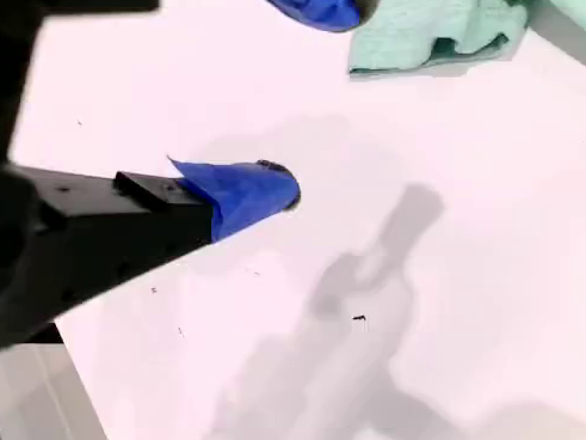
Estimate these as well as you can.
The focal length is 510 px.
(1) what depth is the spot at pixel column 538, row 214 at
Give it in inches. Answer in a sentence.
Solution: The spot at pixel column 538, row 214 sits 5.6 inches from the camera.
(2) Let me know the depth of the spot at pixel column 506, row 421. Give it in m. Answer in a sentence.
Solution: From the viewpoint of this photo, the spot at pixel column 506, row 421 is 0.143 meters away.
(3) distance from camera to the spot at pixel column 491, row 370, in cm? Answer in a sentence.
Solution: The spot at pixel column 491, row 370 appears at a camera distance of 14.7 centimeters.
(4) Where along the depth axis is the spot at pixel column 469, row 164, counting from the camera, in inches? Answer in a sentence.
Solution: The spot at pixel column 469, row 164 has a depth from the camera of 6.3 inches.
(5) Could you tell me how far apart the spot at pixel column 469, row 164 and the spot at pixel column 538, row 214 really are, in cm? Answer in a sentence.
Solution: A straight line from the spot at pixel column 469, row 164 to the spot at pixel column 538, row 214 would be 2.8 centimeters long.
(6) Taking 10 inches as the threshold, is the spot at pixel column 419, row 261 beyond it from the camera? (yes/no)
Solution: No.
